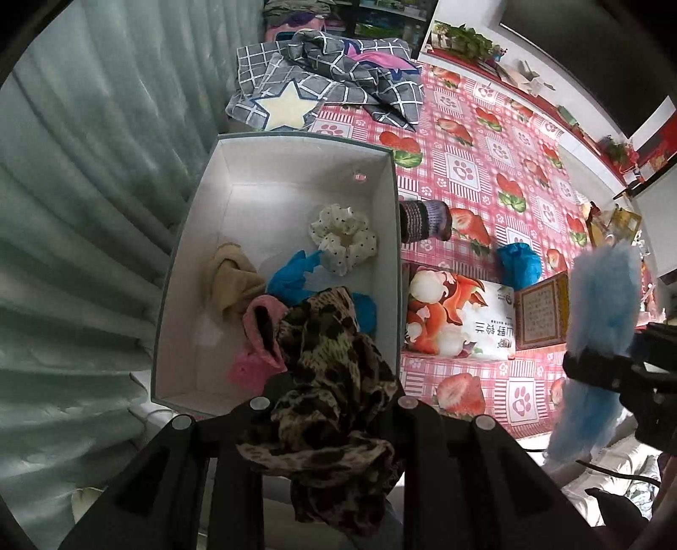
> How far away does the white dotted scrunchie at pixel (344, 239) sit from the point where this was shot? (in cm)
29.7 cm.
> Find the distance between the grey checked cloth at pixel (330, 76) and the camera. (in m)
0.365 m.
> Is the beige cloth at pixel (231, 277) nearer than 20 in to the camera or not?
Yes.
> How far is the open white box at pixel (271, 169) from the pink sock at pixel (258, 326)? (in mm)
205 mm.
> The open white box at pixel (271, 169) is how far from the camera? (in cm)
30.9 cm.
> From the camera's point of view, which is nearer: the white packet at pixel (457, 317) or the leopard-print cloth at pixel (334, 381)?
The leopard-print cloth.
